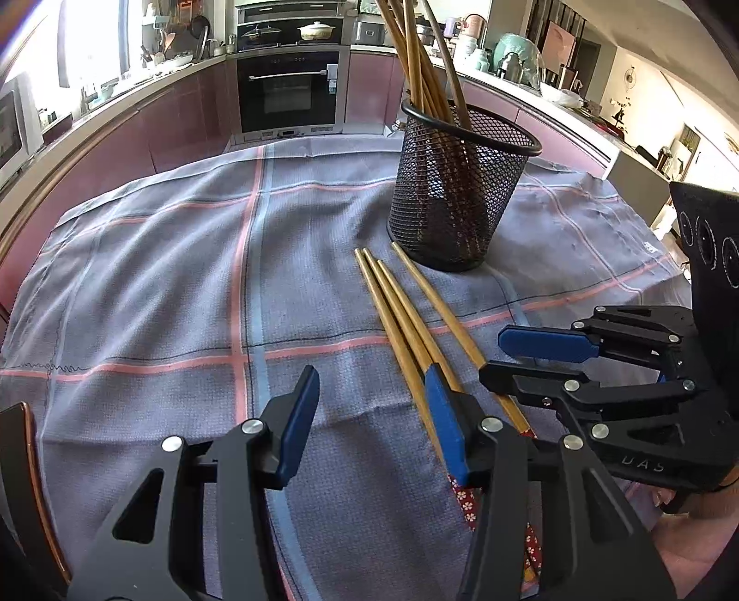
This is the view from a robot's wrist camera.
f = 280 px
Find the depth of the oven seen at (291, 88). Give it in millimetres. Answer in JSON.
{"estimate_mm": 1612}
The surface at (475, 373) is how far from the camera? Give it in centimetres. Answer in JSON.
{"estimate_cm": 14.2}
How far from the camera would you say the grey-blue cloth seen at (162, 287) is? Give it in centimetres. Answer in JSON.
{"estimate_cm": 14.4}
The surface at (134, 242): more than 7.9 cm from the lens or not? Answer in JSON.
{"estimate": true}
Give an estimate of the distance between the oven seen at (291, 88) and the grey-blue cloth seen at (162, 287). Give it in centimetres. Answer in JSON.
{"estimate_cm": 217.6}
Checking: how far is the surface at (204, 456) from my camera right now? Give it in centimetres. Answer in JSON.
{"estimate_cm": 6.2}
